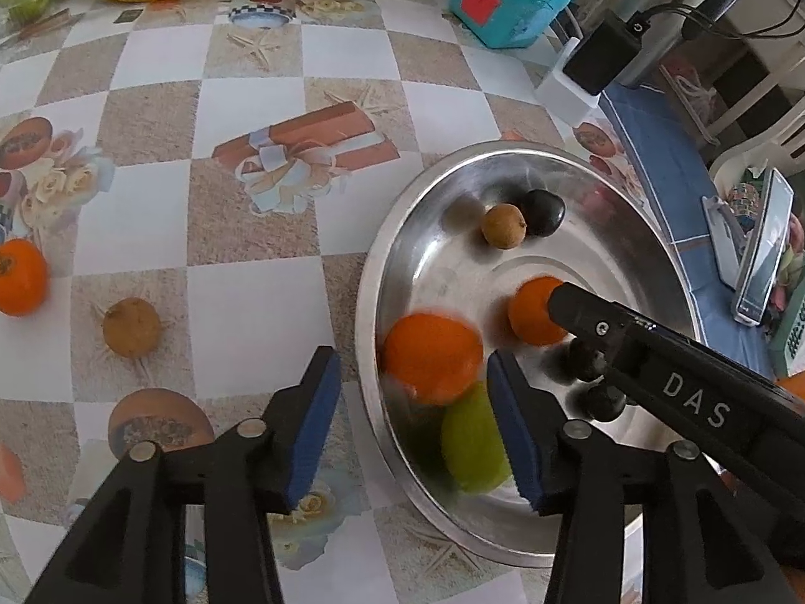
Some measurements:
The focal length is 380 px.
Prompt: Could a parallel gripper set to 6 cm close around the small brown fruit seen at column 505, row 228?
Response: yep

